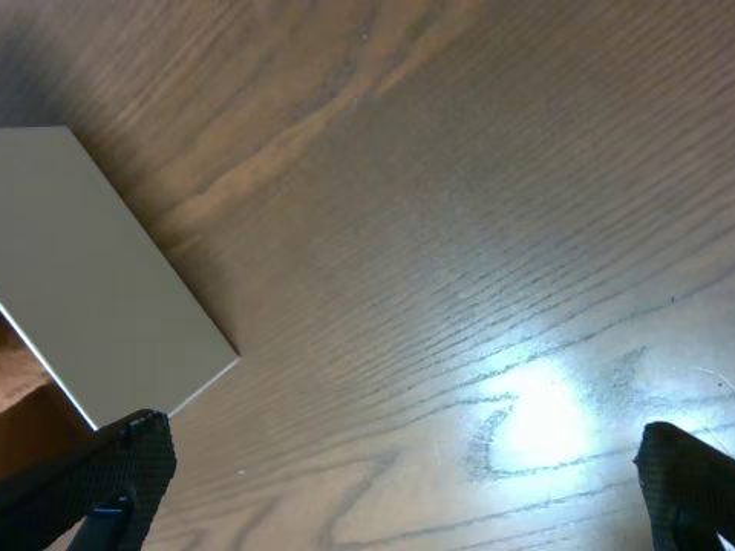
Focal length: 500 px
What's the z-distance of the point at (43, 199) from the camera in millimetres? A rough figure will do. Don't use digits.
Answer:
Two hundred eighty-one millimetres
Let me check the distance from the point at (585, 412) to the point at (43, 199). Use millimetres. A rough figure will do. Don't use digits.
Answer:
Three hundred nineteen millimetres
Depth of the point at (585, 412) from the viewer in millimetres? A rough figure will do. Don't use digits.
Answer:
Two hundred sixty-five millimetres
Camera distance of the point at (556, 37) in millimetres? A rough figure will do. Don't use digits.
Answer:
Two hundred seventeen millimetres
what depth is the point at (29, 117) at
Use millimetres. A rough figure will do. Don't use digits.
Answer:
Three hundred thirty-one millimetres
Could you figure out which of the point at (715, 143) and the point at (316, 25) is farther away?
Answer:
The point at (316, 25)
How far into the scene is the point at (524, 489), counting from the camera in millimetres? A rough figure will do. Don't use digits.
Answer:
Two hundred ninety-three millimetres
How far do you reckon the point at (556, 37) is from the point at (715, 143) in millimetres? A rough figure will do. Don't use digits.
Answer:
Eighty-five millimetres
